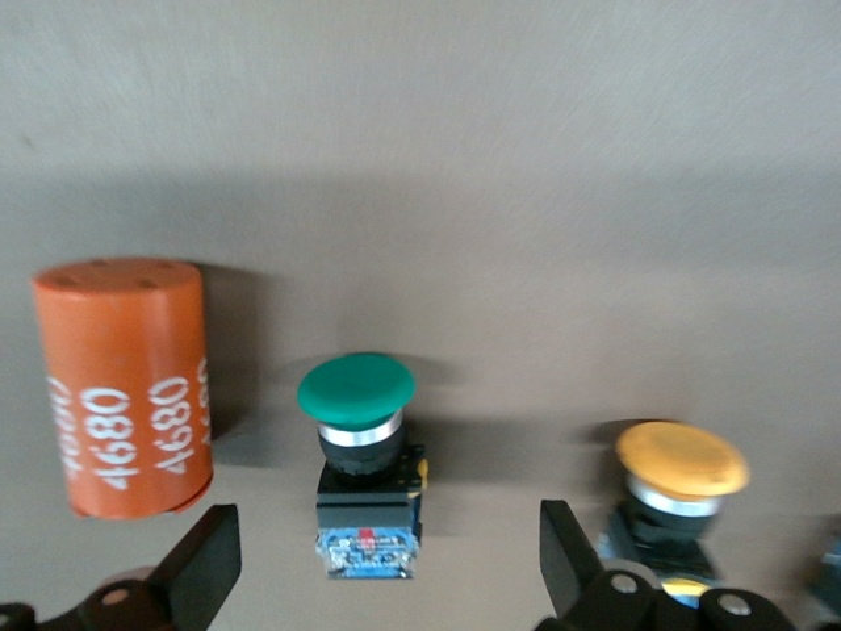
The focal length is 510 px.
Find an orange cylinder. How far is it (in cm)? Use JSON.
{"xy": [121, 321], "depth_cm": 14.4}
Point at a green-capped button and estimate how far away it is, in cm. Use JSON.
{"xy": [351, 391], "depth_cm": 16.5}
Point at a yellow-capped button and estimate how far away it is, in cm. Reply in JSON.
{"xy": [678, 459], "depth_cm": 16.9}
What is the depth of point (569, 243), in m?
0.168
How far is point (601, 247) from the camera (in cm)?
16.8
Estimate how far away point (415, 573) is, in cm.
21.9
